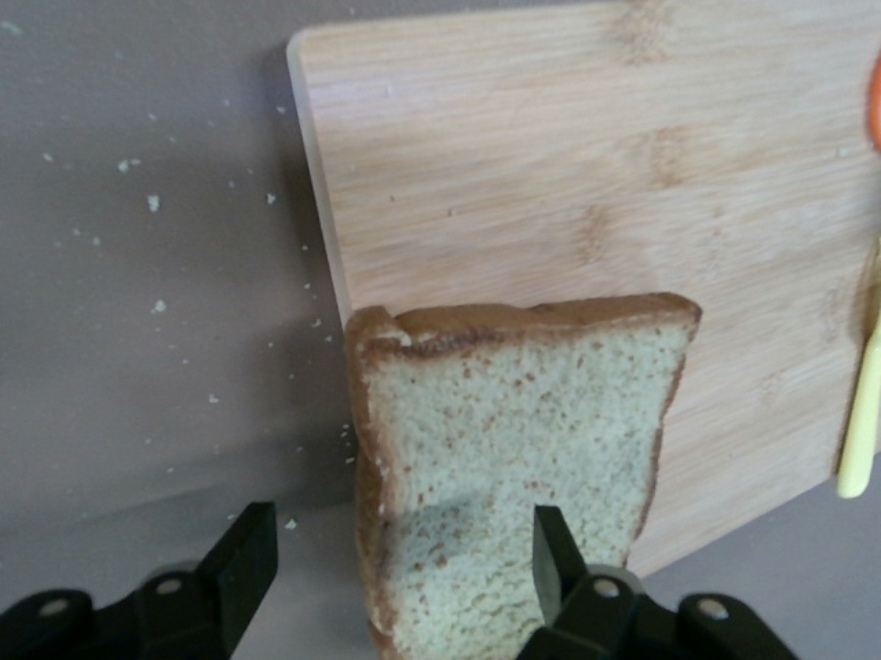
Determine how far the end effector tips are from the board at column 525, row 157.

11 cm

